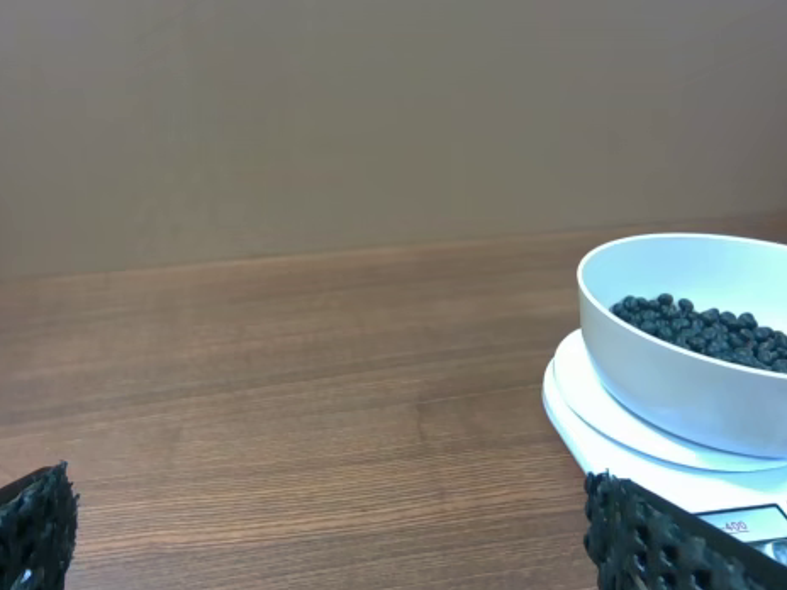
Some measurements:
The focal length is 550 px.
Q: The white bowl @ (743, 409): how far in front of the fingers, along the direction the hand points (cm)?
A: 13.0 cm
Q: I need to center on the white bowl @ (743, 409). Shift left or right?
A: right
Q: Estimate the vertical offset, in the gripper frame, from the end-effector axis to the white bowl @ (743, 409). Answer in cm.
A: down by 7.8 cm
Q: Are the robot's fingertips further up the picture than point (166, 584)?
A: yes
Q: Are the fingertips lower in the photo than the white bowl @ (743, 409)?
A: yes
